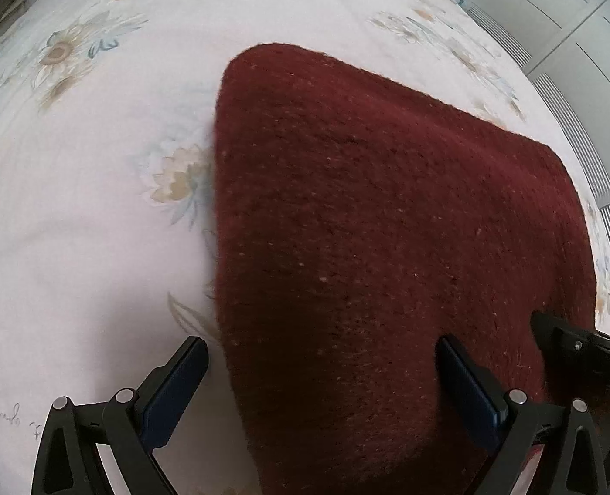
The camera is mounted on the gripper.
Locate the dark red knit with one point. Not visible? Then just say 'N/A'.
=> (382, 250)
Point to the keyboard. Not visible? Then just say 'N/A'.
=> N/A
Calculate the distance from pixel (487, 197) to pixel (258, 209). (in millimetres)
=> 124 mm
